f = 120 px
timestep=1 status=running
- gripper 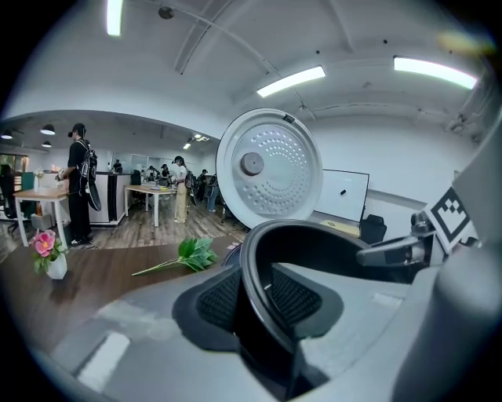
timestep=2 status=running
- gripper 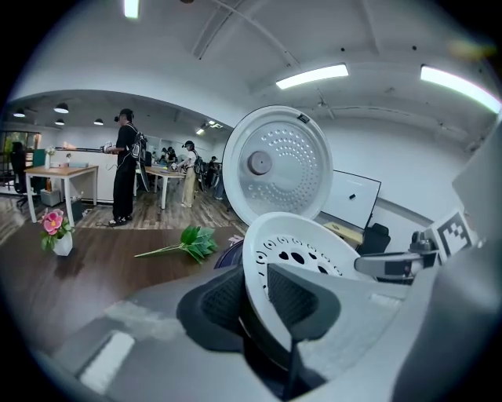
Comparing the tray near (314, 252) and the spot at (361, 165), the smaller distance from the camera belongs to the tray near (314, 252).
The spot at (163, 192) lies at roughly 2030 mm from the camera.
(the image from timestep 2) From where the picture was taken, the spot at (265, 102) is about 2667 mm away.
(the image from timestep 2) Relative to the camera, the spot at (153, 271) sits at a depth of 271 mm.
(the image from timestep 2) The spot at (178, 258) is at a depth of 366 mm.
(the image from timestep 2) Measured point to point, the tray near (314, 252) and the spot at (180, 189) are 4484 mm apart.
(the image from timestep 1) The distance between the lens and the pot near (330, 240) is 198 mm.
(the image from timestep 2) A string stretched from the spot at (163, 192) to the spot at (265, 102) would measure 3399 mm.
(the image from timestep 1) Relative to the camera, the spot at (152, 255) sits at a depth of 348 mm.
